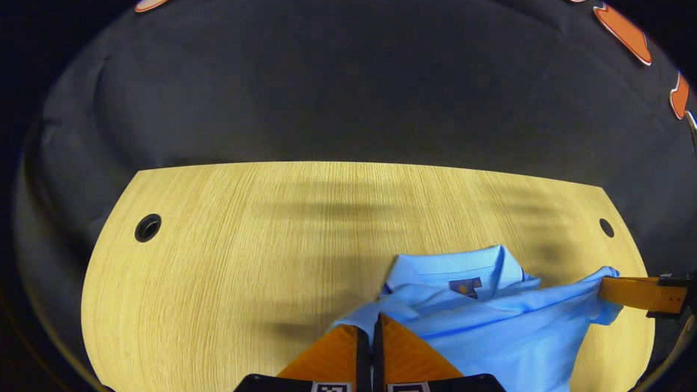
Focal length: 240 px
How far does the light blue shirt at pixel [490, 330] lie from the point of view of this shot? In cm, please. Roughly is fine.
16
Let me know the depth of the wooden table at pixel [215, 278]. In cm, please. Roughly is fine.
23
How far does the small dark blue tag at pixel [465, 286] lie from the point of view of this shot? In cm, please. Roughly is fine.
23
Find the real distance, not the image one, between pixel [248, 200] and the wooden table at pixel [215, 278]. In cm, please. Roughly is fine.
14
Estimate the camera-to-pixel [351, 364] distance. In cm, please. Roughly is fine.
8
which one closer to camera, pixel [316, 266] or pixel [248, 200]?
pixel [316, 266]
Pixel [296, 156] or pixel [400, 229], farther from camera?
pixel [296, 156]
